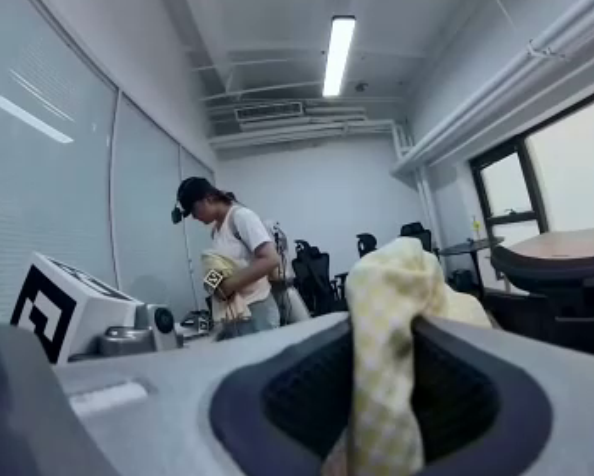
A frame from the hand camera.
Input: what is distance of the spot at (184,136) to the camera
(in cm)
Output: About 298.9 cm.
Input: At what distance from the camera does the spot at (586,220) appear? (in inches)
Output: About 56.4 in.
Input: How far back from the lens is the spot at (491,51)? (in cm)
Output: About 162.9 cm.
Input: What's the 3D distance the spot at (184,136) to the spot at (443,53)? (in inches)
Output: About 136.1 in.
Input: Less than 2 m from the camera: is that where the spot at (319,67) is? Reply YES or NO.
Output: NO.
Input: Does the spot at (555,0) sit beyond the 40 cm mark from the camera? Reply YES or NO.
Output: YES.
